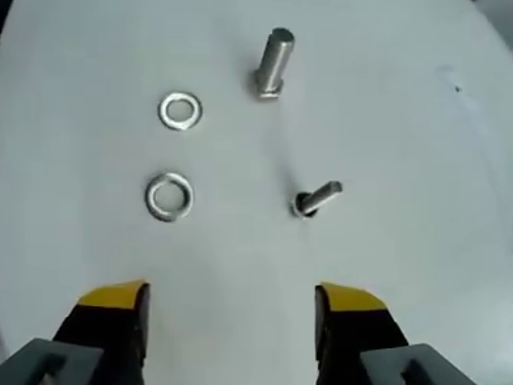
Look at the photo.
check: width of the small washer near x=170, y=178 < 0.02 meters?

nope

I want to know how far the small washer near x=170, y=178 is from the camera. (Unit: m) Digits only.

0.198

